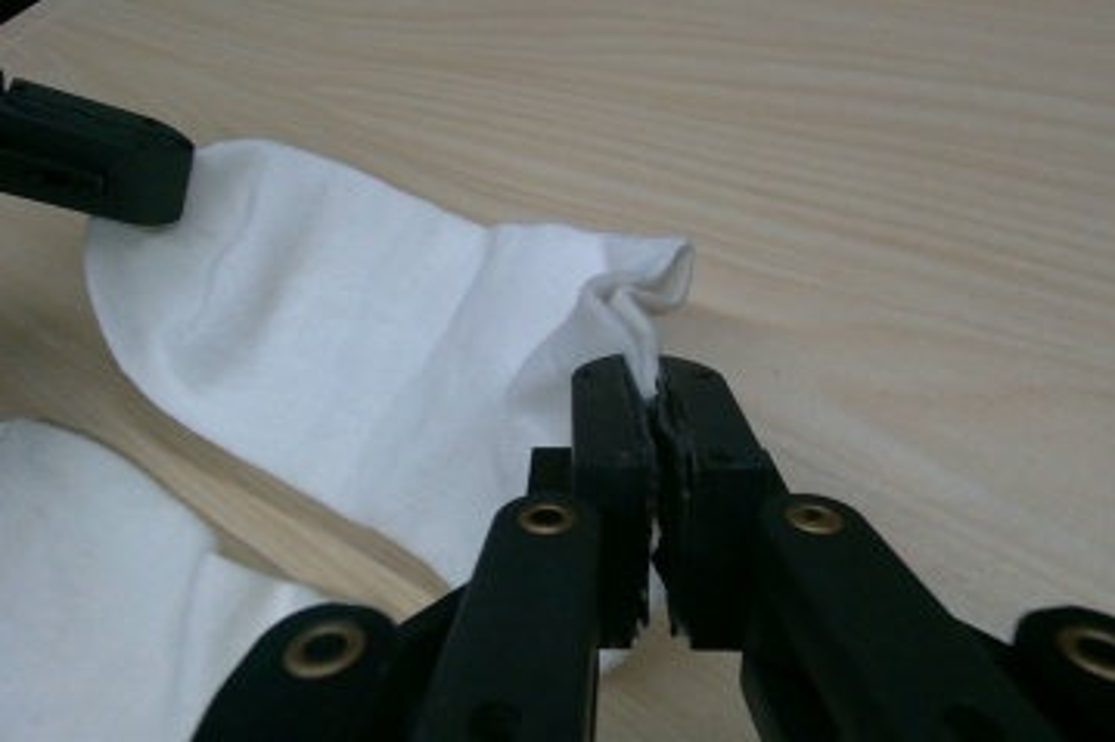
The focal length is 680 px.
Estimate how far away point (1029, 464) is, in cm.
14.4
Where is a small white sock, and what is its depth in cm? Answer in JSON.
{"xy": [358, 330], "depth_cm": 18.8}
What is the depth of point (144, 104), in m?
0.306
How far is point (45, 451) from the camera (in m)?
0.189
